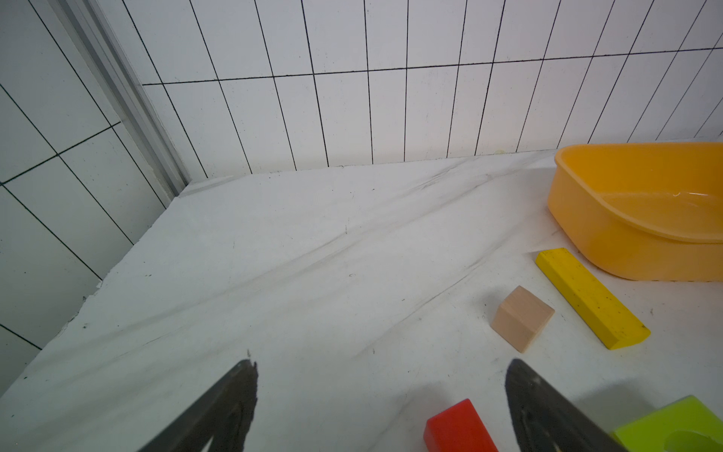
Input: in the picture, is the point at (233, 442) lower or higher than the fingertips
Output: lower
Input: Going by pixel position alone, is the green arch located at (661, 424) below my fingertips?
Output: yes
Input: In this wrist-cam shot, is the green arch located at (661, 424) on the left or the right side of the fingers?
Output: right
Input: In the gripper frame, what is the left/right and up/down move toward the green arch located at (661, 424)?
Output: right: 16.6 centimeters, down: 7.3 centimeters
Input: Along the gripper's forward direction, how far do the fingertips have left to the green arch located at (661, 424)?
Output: about 1.9 centimeters
